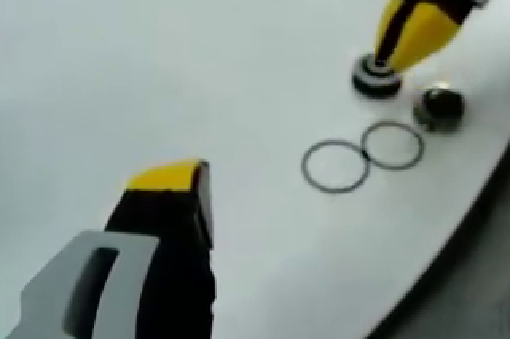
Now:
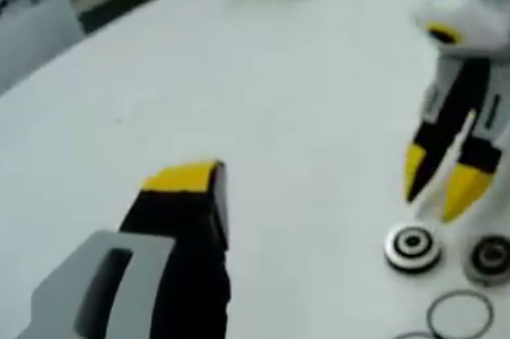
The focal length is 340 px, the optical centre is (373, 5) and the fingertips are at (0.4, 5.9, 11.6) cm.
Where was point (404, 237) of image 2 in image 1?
[373, 58]
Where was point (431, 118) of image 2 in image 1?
out of view
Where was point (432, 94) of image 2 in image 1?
out of view
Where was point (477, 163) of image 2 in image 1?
[442, 2]
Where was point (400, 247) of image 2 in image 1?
[367, 63]
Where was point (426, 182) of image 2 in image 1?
[398, 27]
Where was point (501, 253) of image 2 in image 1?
[452, 107]
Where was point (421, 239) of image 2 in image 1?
[386, 65]
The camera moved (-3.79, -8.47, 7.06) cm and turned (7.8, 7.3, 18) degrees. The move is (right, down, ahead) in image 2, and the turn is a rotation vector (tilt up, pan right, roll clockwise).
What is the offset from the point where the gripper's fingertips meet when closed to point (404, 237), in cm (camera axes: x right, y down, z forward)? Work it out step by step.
Same point in image 1: (373, 58)
Lens distortion: too large to triangulate
Depth by eye ≈ 20.8 cm
Right of the camera ≈ 2.3 cm
Down from the camera ≈ 17.2 cm
From the fingertips = (right, down, depth) - fingertips = (2.3, 17.2, 20.8) - (0.4, 5.9, 11.6) = (1.9, 11.3, 9.2) cm
Would closing now pinch that exact spot? no
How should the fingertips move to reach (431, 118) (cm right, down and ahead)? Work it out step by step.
Same point in image 1: out of view, so can't triangulate
Depth by eye ≈ 26.1 cm
Right of the camera ≈ 4.6 cm
Down from the camera ≈ 9.2 cm
From the fingertips = (right, down, depth) - fingertips = (4.6, 9.2, 26.1) - (0.4, 5.9, 11.6) = (4.2, 3.3, 14.5) cm
Would closing now pinch that exact spot? no
